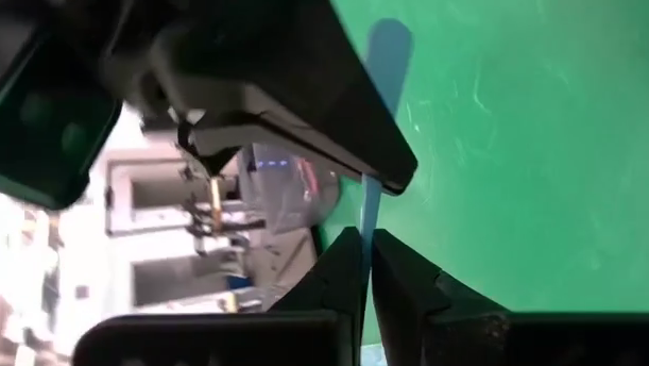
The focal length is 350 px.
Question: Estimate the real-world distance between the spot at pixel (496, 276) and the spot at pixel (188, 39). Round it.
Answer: Roughly 23 cm

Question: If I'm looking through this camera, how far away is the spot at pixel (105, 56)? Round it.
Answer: Roughly 11 cm

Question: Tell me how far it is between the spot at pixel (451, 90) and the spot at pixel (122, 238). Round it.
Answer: Roughly 408 cm

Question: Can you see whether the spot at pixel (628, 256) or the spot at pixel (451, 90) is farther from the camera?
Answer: The spot at pixel (451, 90)

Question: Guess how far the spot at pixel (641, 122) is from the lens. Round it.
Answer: Roughly 15 cm

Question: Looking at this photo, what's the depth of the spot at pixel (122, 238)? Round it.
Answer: Roughly 363 cm

